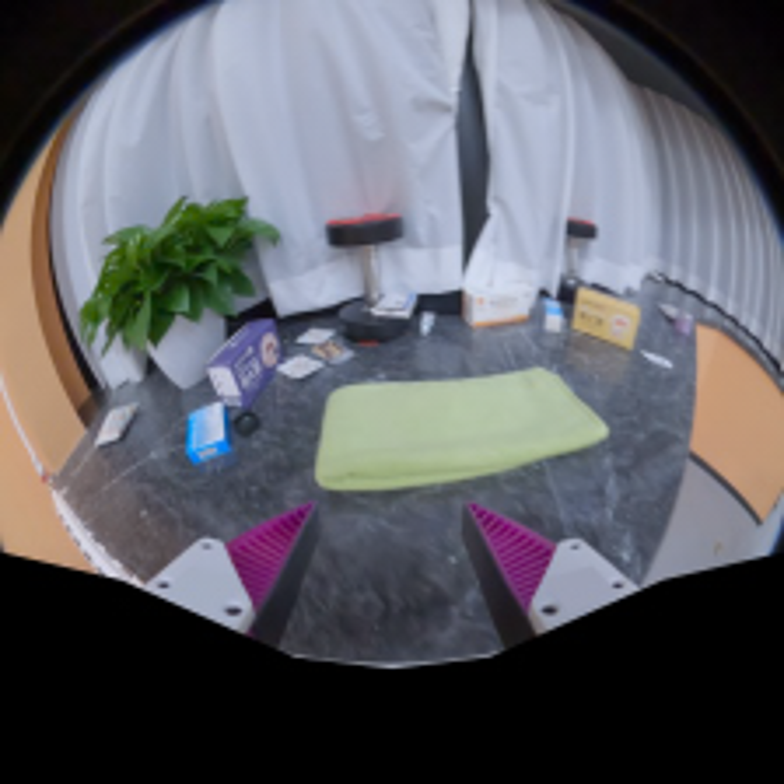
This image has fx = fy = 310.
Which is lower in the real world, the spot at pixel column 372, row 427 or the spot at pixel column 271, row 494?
spot at pixel column 271, row 494

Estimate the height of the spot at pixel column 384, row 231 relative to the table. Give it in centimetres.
23.7

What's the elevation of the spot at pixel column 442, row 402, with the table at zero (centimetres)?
2.6

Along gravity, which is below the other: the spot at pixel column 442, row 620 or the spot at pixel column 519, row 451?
spot at pixel column 442, row 620

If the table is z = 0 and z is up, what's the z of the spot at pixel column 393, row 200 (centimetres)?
29.6

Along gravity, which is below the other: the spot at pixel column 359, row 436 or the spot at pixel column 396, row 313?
spot at pixel column 359, row 436

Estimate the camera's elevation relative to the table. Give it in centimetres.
30.6

